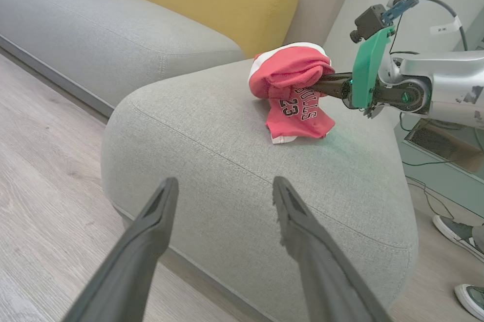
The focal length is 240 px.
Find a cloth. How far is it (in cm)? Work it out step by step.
Location: (288, 68)
Endpoints: (287, 45), (299, 135)
Apparent size = √((299 − 287)² + (135 − 45)²) = 91 px
Actual size ≈ 15.0 cm
Distance = focal length × actual size ÷ apparent size = 240 × 15.0 ÷ 91 = 39.6 cm
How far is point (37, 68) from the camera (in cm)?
93.2
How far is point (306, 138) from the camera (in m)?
0.410
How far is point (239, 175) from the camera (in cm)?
34.5
